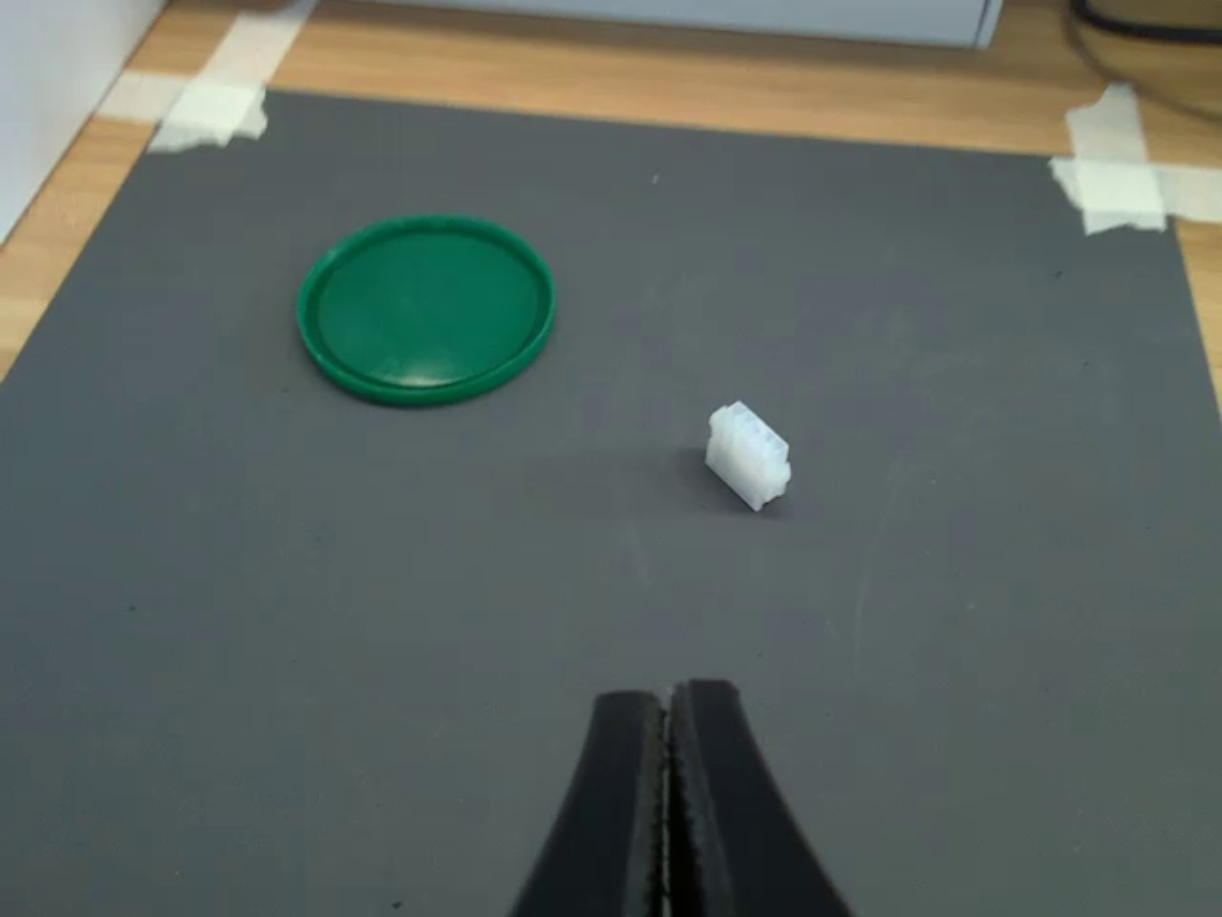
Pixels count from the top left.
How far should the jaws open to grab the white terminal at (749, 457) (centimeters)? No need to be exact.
3 cm
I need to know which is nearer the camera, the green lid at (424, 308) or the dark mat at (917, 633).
the dark mat
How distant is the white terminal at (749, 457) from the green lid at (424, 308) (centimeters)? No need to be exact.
13 cm
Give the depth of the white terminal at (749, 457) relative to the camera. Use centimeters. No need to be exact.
35 cm
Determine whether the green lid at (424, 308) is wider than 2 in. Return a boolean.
true
